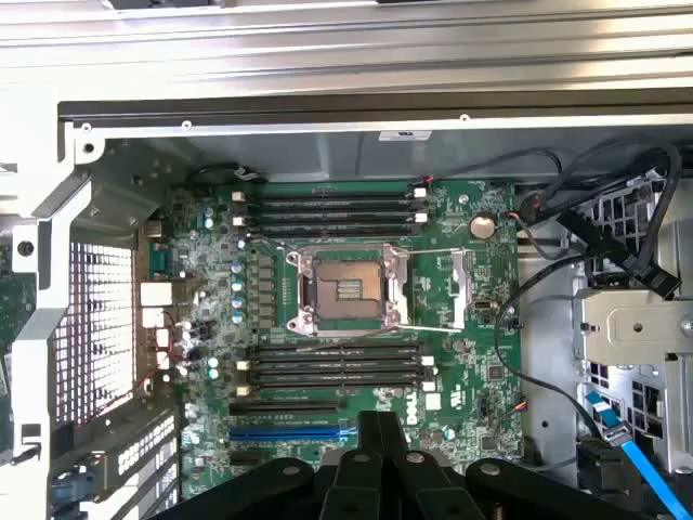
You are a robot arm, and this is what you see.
> Nearer to camera: point <357, 115>, or point <613, 296>?
Point <357, 115>
> Camera distance of point <454, 223>? No need to be exact. Say it as you would aloud.
Thirty-six centimetres
> At what distance from the camera does point <243, 404> appear? No need to be exact. Say it as you would aloud.
Thirty-five centimetres
> What's the camera's distance to point <522, 485>? No need to be exact. Say it as you would aloud.
Ten centimetres
> What's the depth of point <543, 338> in this frame? No need to be exact. Say it as you would aloud.
Thirty-seven centimetres
